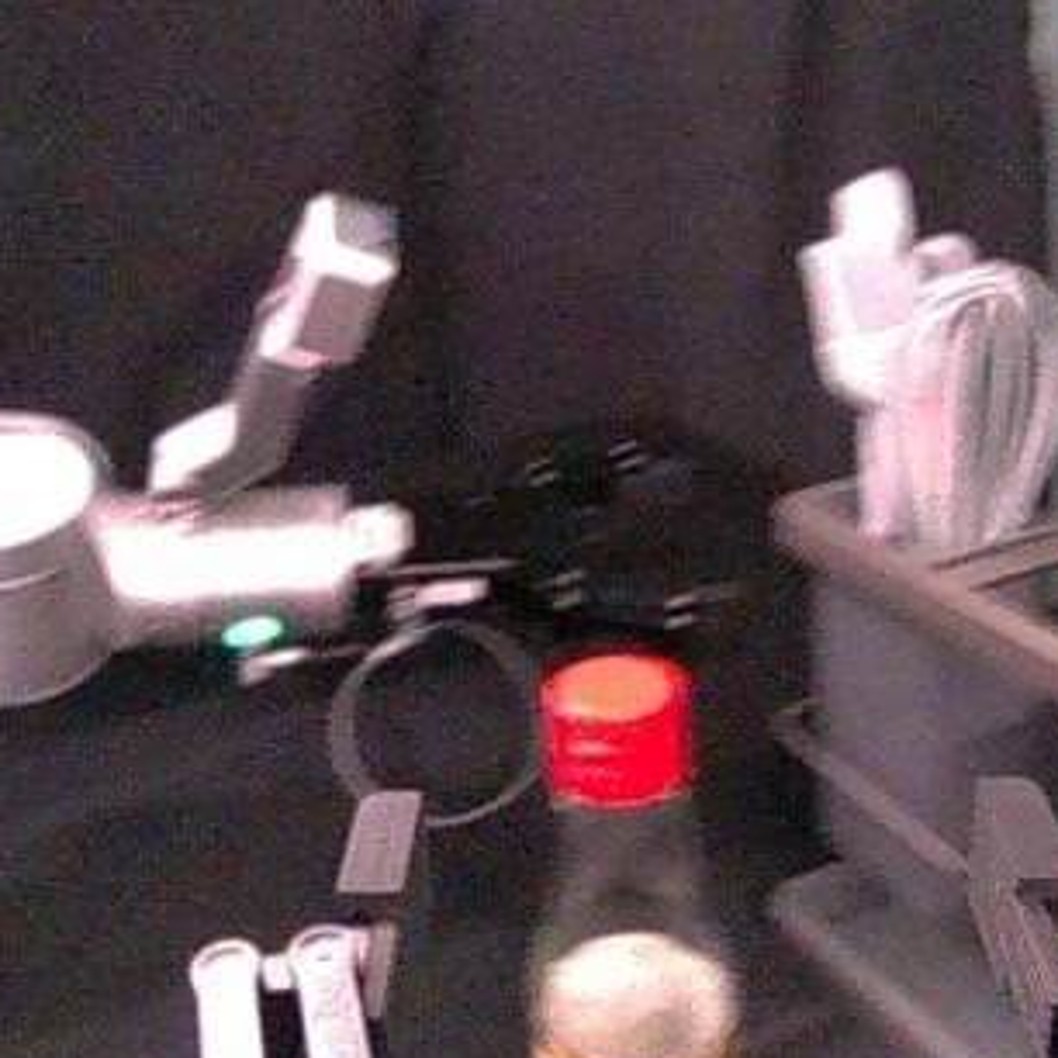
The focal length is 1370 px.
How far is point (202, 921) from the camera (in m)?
0.507
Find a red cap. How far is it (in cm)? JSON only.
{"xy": [620, 707], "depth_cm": 30.2}
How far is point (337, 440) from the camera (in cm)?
96.3
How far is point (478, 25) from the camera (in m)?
0.936
